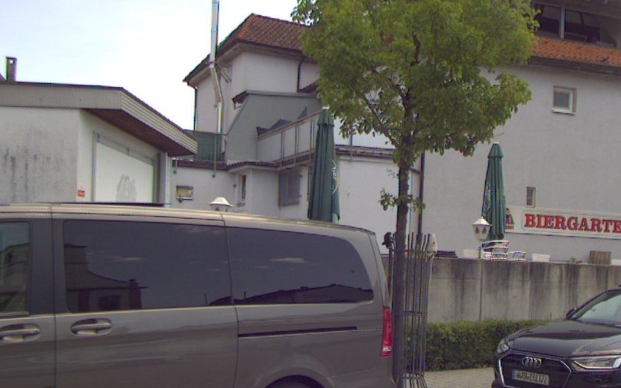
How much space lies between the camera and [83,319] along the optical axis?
4.57 meters

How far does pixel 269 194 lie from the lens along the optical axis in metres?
23.9

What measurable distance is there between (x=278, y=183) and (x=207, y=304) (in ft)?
61.9

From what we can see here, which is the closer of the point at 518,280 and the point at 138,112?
the point at 138,112

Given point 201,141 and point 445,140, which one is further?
point 201,141

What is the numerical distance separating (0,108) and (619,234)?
762 inches

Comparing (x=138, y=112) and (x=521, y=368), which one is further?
(x=138, y=112)

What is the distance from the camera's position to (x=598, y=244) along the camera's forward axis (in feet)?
73.8

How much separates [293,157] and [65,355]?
17.8 m

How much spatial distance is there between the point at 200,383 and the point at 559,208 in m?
19.2

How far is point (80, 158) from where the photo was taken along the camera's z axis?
9565 millimetres

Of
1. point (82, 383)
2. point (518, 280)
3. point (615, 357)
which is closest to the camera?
point (82, 383)

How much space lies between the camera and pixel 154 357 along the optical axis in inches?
188

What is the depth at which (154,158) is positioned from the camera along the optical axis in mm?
12388

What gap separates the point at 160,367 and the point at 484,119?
384 cm

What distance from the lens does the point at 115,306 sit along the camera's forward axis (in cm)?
477

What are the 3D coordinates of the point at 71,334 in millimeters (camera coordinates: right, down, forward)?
(-1480, 839, 4526)

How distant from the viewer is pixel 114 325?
466cm

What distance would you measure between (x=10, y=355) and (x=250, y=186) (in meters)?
19.4

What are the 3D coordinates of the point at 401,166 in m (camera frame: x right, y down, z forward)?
(0.86, -0.24, 6.97)

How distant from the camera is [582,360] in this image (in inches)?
284

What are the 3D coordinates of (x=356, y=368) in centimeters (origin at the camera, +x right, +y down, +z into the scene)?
(35, 129, 554)

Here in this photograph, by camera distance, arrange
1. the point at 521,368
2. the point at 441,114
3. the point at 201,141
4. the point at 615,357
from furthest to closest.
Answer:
the point at 201,141, the point at 521,368, the point at 615,357, the point at 441,114
